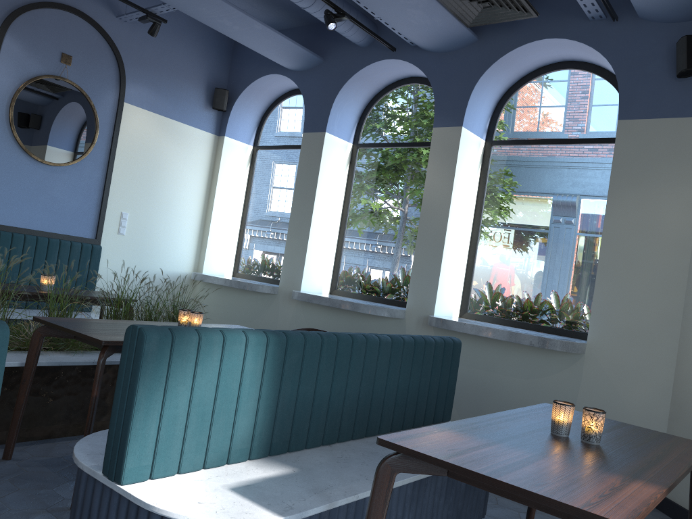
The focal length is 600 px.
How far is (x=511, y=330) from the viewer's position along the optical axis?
4570 mm

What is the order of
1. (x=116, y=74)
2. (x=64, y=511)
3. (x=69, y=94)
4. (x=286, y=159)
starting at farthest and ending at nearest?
(x=286, y=159) → (x=116, y=74) → (x=69, y=94) → (x=64, y=511)

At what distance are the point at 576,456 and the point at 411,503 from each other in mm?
851

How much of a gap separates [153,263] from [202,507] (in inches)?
209

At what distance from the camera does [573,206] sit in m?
5.10

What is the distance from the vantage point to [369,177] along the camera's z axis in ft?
21.2

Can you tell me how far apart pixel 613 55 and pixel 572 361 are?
7.69 ft

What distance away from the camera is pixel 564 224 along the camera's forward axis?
5.13 metres

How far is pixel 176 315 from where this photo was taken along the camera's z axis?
4747 millimetres

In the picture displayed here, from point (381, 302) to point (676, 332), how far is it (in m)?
2.81

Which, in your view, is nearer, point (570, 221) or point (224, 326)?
point (224, 326)

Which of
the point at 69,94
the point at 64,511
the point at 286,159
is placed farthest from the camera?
the point at 286,159

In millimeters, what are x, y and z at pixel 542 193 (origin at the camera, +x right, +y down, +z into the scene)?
(1734, -580, 5274)

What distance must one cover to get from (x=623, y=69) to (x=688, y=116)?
62cm

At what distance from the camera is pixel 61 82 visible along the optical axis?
5.78 meters

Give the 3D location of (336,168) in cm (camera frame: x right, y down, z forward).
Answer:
(-10, -98, 647)

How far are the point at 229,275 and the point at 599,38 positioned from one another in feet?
16.0

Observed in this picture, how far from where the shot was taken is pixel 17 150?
18.2 feet

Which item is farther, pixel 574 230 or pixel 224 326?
pixel 574 230

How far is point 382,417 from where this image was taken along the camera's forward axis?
3.01 m

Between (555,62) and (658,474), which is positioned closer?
(658,474)

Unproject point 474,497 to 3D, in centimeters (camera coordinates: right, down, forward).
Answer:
(64, 119, 299)

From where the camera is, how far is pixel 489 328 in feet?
15.0
